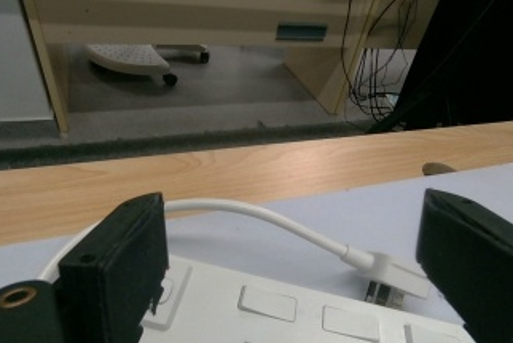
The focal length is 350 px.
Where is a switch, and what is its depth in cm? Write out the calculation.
Location: (356, 324)
Opposite edges: (323, 316), (377, 329)
Apparent size = √((377 − 323)² + (329 − 316)²) = 56 px
Physical size ≈ 2.9 cm
Depth = focal length × physical size ÷ apparent size = 350 × 2.9 ÷ 56 = 18.1 cm
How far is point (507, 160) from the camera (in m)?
0.421
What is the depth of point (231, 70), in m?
1.865
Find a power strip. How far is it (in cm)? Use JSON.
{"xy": [247, 329], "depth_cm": 16.8}
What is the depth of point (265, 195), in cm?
30.7
